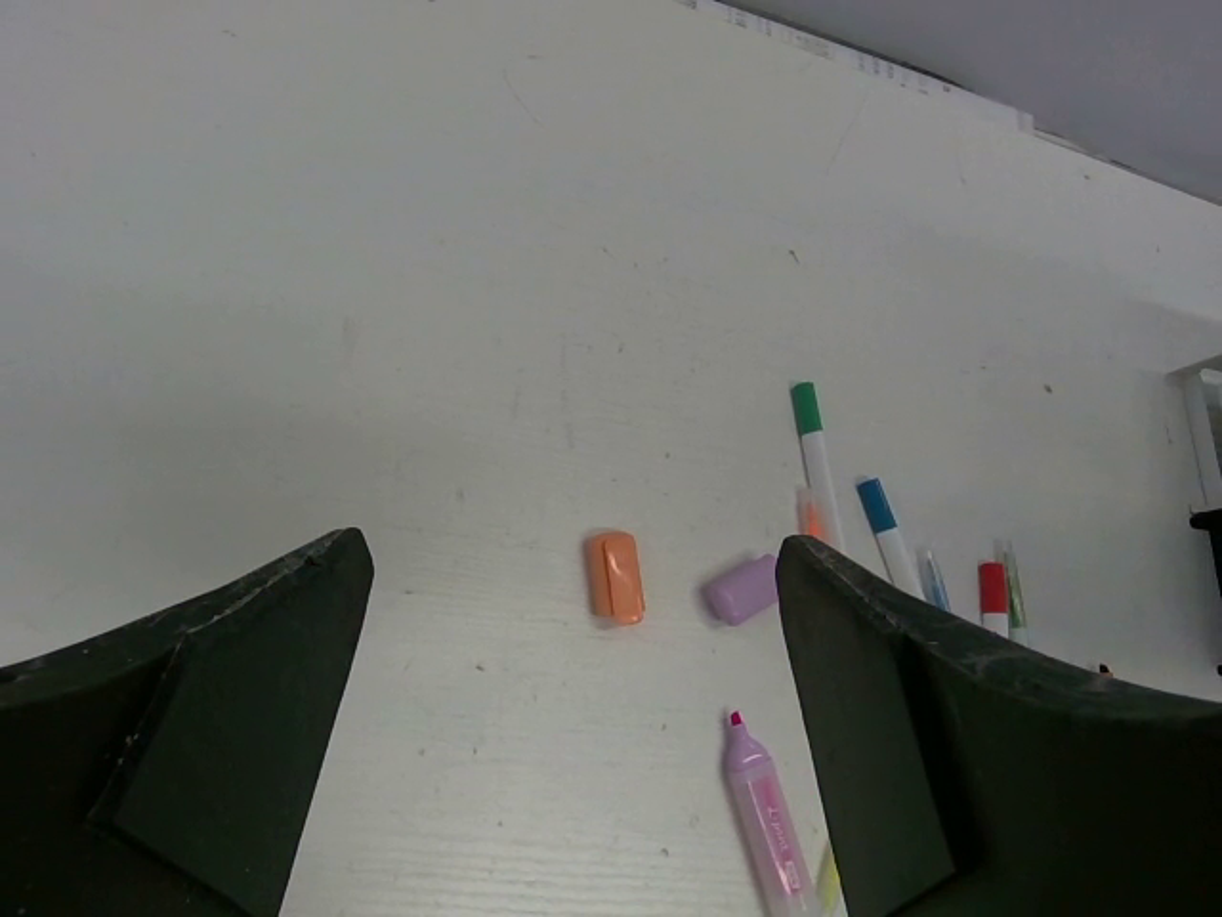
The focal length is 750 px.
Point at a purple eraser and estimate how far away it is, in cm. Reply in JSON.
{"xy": [739, 593], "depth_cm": 37.6}
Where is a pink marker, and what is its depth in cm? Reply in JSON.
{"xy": [753, 778], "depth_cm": 35.9}
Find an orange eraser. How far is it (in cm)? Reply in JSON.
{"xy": [613, 568], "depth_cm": 36.1}
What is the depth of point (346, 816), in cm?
30.9
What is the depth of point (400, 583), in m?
0.34
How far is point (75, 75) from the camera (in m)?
0.35
